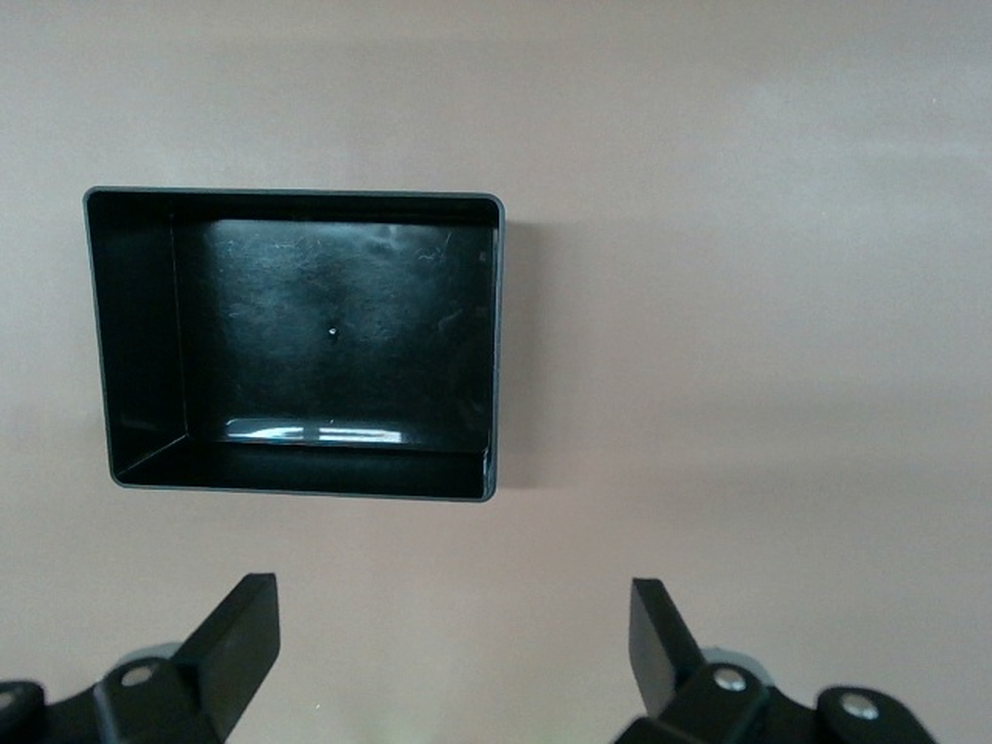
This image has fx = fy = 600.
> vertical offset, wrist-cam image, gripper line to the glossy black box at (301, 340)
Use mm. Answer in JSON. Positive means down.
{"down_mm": -45}
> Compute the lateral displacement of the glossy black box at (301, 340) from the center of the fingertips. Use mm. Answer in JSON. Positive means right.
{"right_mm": -172}
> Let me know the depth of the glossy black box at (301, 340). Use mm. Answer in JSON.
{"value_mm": 563}
